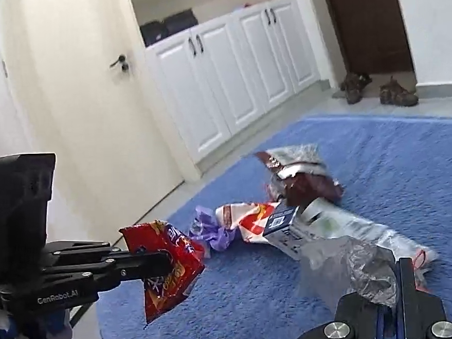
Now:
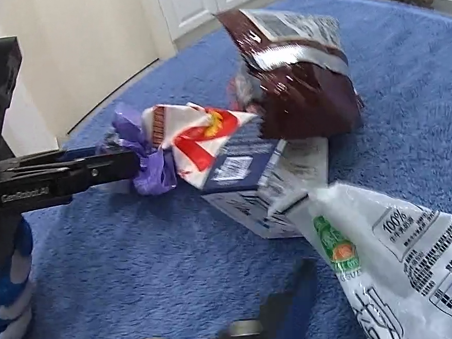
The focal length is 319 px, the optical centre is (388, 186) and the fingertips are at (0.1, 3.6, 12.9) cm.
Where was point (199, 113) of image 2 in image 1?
[252, 206]
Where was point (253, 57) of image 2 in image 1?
[277, 174]
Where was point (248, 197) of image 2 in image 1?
[285, 231]
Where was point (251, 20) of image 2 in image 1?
[272, 156]
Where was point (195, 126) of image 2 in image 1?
[251, 214]
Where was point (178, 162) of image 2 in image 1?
[243, 234]
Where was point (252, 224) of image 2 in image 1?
[289, 251]
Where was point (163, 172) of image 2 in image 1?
[234, 240]
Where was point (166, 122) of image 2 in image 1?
[232, 213]
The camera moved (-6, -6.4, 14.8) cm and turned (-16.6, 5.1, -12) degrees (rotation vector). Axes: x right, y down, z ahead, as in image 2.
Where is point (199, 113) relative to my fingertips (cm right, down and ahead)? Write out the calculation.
Match in image 1: (252, 206)
Lens distortion: too large to triangulate
Depth by eye ≈ 18.1 cm
Right of the camera ≈ -12.6 cm
Down from the camera ≈ -4.8 cm
From the fingertips = (right, down, depth) - fingertips = (-12.6, -4.8, 18.1) - (0.1, 3.6, 12.9) = (-12.7, -8.4, 5.2) cm
Is that point where the fingertips would close? no
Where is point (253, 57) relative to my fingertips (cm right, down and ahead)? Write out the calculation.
Match in image 1: (277, 174)
Lens distortion: too large to triangulate
Depth by eye ≈ 12.2 cm
Right of the camera ≈ -5.9 cm
Down from the camera ≈ -5.6 cm
From the fingertips = (right, down, depth) - fingertips = (-5.9, -5.6, 12.2) - (0.1, 3.6, 12.9) = (-6.0, -9.2, -0.7) cm
Is that point where the fingertips would close? no
